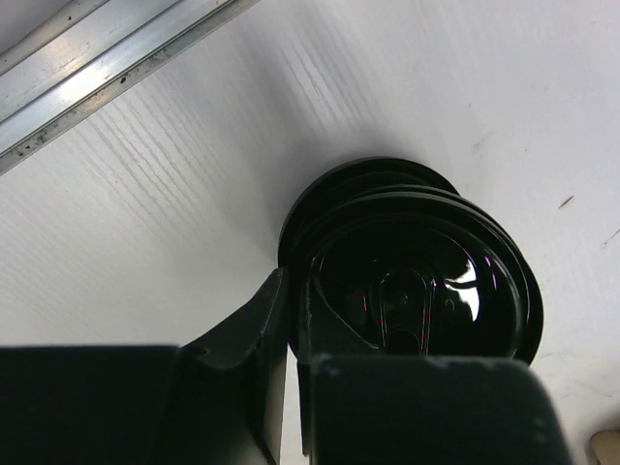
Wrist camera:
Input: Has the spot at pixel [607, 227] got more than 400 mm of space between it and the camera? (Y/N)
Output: N.
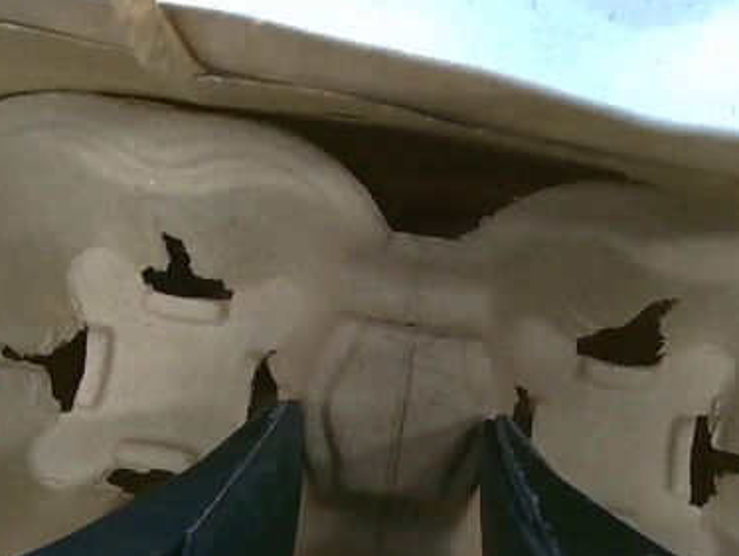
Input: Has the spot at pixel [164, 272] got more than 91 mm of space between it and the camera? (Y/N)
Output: Y.
